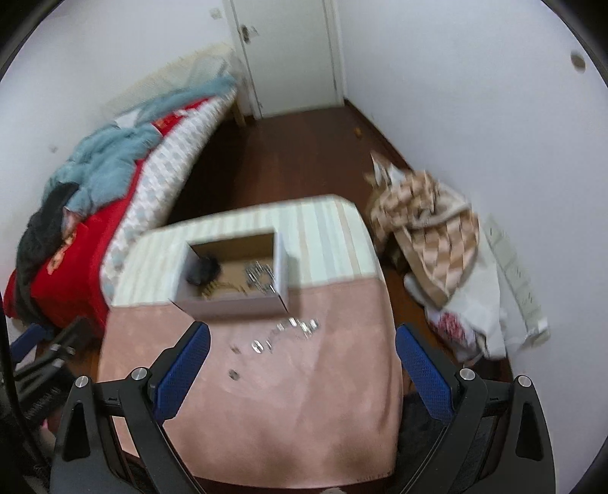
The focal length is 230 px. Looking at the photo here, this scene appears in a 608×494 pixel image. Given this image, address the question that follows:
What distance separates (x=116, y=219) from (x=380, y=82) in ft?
5.114

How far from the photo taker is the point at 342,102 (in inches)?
78.97

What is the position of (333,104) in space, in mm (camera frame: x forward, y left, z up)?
(2027, -314, 1581)

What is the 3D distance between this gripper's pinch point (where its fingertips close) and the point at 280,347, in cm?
23.2

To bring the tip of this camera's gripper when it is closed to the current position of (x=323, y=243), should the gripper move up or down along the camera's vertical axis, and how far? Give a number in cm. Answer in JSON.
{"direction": "up", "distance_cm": 6.4}

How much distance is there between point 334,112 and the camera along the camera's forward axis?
6.268 ft

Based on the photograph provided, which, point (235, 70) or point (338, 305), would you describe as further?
point (235, 70)

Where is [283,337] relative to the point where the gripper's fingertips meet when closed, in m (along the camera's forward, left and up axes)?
(0.216, 0.030, -0.085)

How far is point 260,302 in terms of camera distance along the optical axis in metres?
0.333

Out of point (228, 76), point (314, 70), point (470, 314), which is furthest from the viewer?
point (314, 70)

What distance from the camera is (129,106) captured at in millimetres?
1493

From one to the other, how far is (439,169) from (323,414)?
3.342 feet

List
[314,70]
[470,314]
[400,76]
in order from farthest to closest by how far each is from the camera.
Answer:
[314,70], [400,76], [470,314]

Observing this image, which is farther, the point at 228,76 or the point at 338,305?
the point at 228,76

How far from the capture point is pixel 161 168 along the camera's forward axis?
0.738 meters

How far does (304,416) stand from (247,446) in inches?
3.86

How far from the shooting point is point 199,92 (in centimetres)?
132.4

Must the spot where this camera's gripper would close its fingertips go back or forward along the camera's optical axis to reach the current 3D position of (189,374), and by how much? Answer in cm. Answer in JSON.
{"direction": "back", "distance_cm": 4.9}

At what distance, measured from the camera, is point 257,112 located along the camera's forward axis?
2024 millimetres

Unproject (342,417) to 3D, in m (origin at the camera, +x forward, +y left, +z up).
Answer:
(0.262, -0.055, -0.217)

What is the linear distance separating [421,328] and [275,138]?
1.687m

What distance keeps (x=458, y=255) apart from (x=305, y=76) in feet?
6.961

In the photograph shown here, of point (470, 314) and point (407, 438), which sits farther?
point (470, 314)

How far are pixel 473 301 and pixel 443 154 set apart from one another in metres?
0.618

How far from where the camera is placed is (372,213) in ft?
2.627

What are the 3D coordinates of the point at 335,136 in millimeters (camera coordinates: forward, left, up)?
(1596, -252, 925)

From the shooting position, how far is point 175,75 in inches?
55.43
